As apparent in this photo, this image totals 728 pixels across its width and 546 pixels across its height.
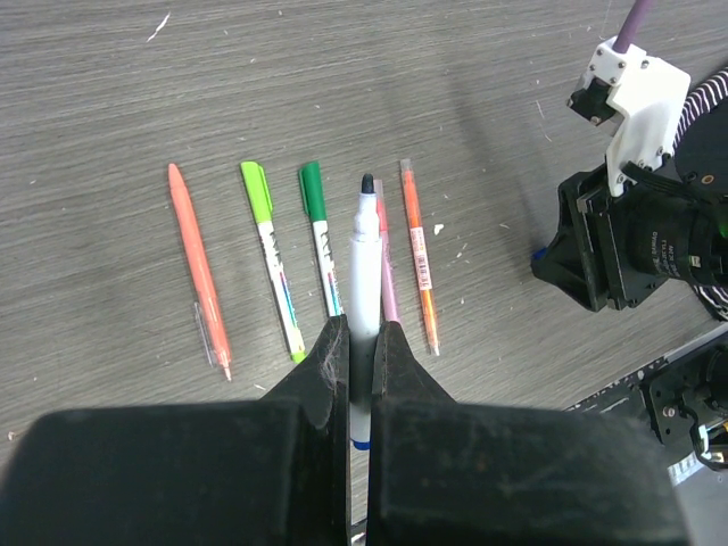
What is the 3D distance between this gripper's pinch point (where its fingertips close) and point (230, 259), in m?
0.179

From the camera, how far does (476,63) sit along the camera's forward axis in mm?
374

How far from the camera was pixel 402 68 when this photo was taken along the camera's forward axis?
1.148ft

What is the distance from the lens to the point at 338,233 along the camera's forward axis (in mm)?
330

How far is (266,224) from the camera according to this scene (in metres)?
0.303

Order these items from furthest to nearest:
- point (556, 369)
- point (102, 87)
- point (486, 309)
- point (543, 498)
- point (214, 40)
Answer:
point (556, 369), point (486, 309), point (214, 40), point (102, 87), point (543, 498)

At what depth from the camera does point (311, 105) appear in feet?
1.063

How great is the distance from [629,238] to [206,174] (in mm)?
280

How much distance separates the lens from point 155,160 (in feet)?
0.941

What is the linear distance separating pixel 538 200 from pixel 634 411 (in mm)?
229

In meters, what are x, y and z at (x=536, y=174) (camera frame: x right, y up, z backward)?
(0.152, 0.089, -0.394)

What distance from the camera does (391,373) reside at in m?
0.096

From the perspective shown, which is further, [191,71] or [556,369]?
[556,369]

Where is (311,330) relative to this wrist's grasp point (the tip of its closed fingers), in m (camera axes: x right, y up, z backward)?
(-0.036, -0.023, -0.171)

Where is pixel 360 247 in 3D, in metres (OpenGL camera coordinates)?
(-0.001, 0.007, -0.117)

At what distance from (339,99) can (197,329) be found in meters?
0.194

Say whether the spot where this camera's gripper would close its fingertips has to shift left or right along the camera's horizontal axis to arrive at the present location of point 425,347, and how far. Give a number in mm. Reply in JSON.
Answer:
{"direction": "right", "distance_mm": 51}

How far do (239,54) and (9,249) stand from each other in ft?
0.625

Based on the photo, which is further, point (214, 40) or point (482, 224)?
point (482, 224)

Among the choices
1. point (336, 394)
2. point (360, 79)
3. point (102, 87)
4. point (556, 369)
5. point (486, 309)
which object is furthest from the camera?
point (556, 369)

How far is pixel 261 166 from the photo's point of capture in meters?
0.311

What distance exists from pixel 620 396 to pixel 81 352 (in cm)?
45.2

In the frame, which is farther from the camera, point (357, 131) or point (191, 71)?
point (357, 131)

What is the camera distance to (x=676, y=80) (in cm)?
24.7

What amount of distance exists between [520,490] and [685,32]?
0.610m

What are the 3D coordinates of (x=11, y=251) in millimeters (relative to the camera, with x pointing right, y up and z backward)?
(-207, 14, -259)

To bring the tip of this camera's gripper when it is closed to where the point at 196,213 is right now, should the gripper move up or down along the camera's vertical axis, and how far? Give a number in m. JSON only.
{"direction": "up", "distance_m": 0.058}
